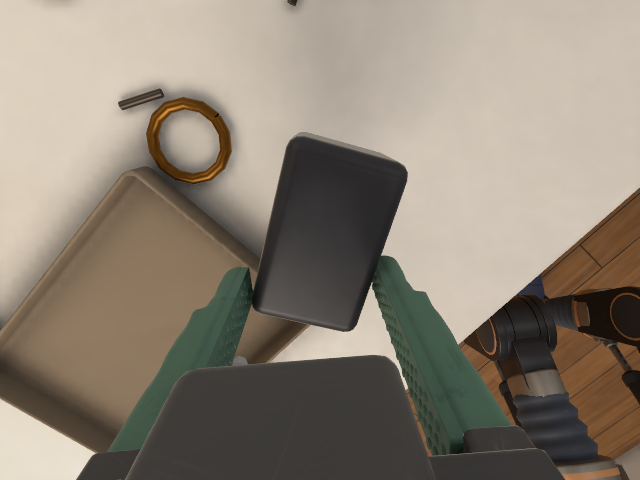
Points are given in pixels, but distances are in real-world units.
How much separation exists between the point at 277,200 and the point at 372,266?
48mm

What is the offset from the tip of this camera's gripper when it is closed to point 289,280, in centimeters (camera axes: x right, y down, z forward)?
(-0.9, -0.1, -2.2)

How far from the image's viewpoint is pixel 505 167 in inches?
9.47

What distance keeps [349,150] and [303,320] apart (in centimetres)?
7.6

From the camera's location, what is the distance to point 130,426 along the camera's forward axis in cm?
8.0

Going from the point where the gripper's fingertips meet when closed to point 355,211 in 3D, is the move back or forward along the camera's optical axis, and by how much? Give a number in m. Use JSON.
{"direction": "back", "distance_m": 0.031}

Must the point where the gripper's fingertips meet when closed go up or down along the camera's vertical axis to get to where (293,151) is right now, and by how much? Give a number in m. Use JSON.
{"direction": "up", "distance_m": 0.051}

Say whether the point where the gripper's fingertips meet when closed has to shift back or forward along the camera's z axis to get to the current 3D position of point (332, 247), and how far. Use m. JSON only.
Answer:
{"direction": "back", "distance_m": 0.027}

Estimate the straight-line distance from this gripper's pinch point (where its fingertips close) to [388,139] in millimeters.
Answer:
119

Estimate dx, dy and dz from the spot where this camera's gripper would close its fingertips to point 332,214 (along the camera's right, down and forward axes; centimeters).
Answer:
(0.9, -2.8, -3.1)

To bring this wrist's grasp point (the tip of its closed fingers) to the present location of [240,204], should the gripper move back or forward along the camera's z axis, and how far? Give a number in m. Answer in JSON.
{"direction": "forward", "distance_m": 0.078}

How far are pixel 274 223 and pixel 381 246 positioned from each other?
0.045 metres

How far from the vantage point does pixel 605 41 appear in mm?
216

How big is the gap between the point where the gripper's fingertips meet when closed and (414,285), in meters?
0.130

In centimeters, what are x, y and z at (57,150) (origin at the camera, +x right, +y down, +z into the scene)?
(-17.6, -6.0, 23.0)

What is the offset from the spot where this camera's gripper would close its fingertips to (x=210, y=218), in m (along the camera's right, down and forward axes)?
(-0.073, -0.033, 0.074)

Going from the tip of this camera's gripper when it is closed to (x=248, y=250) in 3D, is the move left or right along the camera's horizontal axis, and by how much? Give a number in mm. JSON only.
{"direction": "left", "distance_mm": 48}

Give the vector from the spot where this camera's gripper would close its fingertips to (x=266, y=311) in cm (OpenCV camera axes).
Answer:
(-2.0, 1.3, -1.7)

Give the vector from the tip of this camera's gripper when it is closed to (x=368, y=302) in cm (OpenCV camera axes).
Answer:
(4.3, 3.2, 10.6)

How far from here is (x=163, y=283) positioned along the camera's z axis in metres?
0.261
